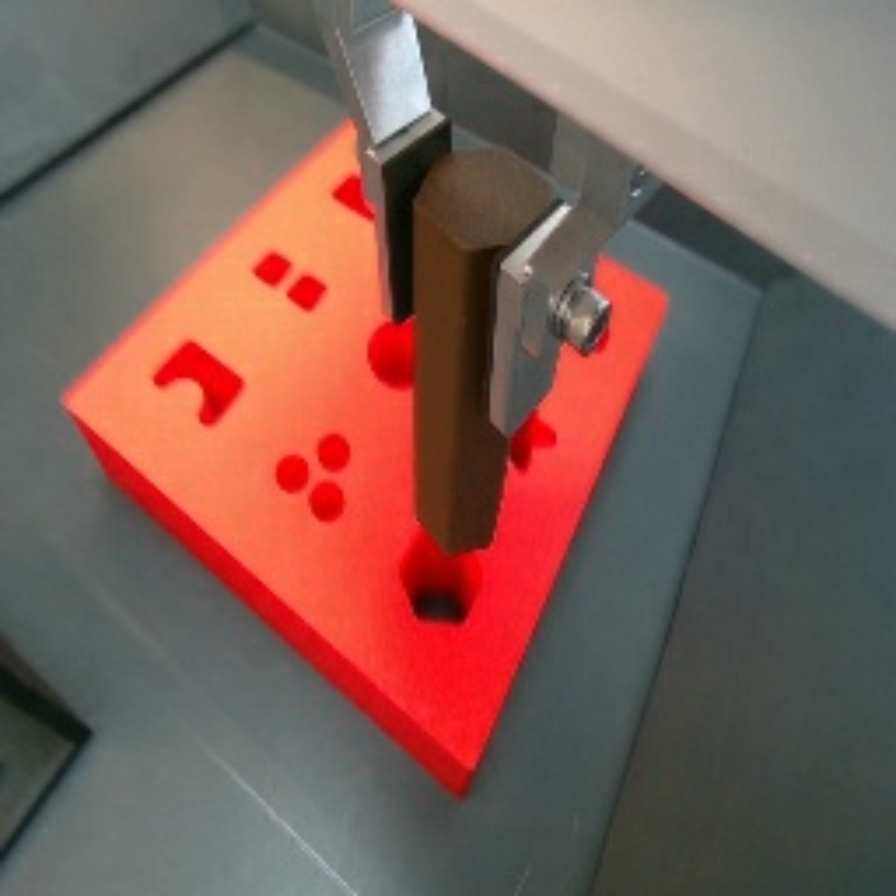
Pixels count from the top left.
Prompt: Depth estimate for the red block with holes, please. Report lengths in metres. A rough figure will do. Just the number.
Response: 0.26

